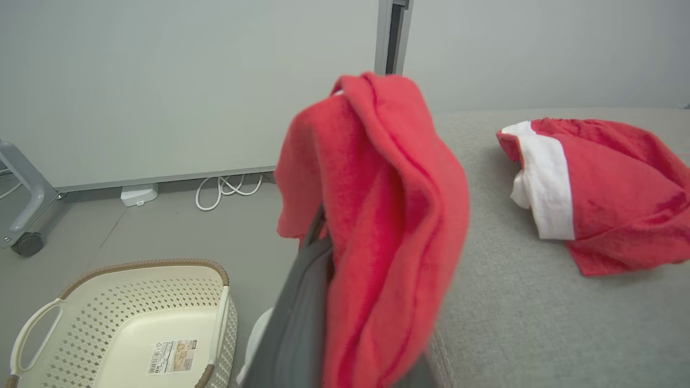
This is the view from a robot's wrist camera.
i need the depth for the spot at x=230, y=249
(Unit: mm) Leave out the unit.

673

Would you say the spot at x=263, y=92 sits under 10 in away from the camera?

no

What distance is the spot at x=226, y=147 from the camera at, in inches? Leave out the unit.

28.7

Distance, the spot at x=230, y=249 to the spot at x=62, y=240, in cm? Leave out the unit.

48.6

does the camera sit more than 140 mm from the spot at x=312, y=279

no

